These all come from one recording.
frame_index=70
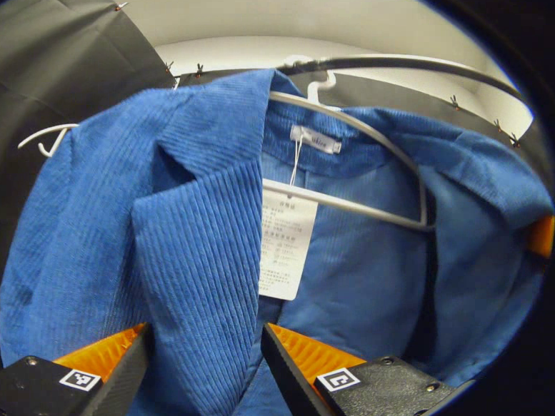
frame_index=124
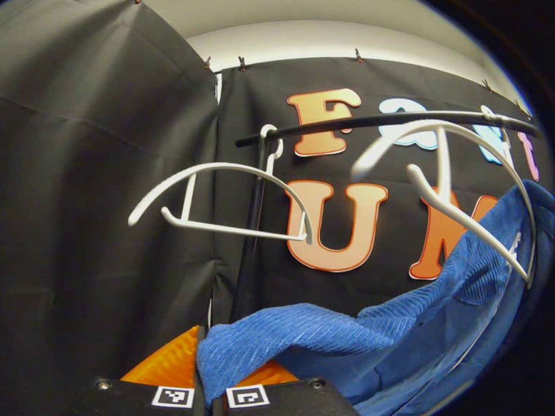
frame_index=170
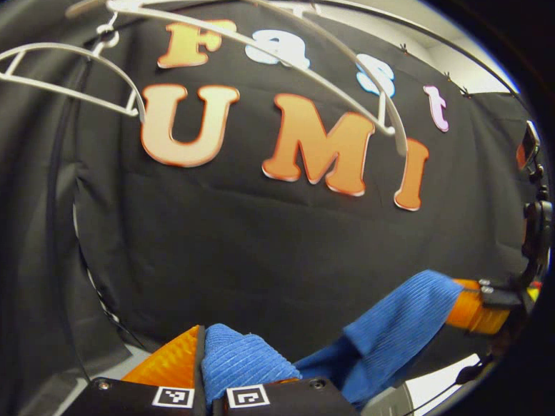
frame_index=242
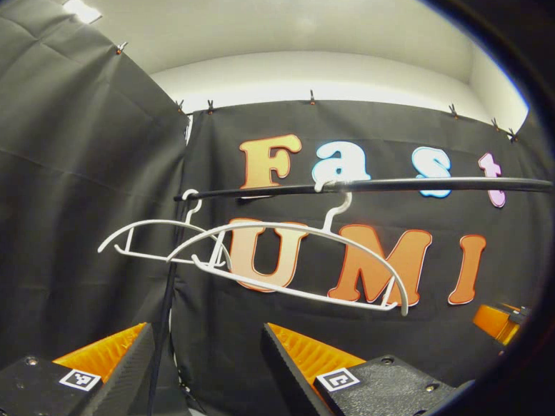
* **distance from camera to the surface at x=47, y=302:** 309 mm
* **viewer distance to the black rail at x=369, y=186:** 289 mm
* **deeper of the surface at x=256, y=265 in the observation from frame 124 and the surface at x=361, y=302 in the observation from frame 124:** the surface at x=256, y=265 in the observation from frame 124
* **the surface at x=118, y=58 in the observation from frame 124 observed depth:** 353 mm
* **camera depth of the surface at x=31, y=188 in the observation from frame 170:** 354 mm
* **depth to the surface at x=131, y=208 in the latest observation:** 692 mm
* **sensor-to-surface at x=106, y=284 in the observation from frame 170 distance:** 629 mm
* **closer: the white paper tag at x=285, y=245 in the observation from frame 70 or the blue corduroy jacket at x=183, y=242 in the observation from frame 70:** the blue corduroy jacket
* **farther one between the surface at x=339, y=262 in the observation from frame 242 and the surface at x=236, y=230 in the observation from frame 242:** the surface at x=236, y=230 in the observation from frame 242
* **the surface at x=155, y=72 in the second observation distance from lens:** 499 mm
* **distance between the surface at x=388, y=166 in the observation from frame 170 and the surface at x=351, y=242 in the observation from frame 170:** 305 mm
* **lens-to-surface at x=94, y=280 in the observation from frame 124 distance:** 326 mm
